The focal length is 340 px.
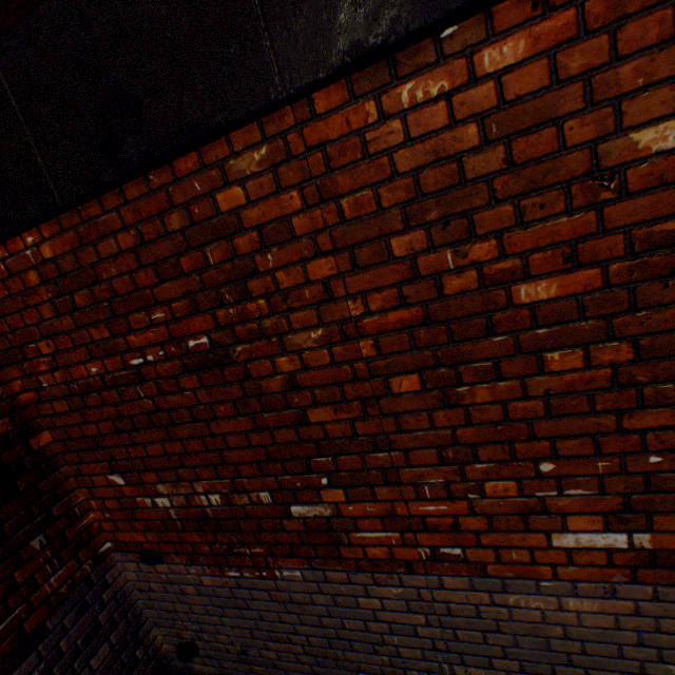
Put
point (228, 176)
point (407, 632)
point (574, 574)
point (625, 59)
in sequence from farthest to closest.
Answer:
point (407, 632) > point (574, 574) > point (228, 176) > point (625, 59)

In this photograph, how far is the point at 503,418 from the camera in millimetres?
1458

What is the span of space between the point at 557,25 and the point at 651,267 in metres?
0.83

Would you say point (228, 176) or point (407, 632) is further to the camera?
point (407, 632)

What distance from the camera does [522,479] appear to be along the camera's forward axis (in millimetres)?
1522

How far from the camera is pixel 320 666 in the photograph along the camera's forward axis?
237cm

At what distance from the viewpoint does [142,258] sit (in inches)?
67.1

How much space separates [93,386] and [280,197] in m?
1.70

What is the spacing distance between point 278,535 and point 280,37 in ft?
7.98

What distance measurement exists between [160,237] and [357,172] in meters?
1.00

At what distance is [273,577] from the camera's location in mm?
2203

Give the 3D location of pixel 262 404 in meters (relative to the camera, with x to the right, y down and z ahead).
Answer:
(-0.40, 0.35, 1.79)

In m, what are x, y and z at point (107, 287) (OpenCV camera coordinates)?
(-1.24, -0.27, 1.82)

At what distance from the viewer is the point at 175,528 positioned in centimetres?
232

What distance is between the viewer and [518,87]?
110cm

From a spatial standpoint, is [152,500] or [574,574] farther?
[152,500]

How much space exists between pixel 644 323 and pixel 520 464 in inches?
29.2

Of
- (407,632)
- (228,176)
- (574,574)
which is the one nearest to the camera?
(228,176)

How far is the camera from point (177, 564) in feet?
8.04

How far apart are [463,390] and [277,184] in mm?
1182

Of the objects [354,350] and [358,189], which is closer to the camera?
[358,189]

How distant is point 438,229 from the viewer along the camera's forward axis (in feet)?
4.25

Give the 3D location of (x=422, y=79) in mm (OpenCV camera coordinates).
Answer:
(293, -889, 1163)
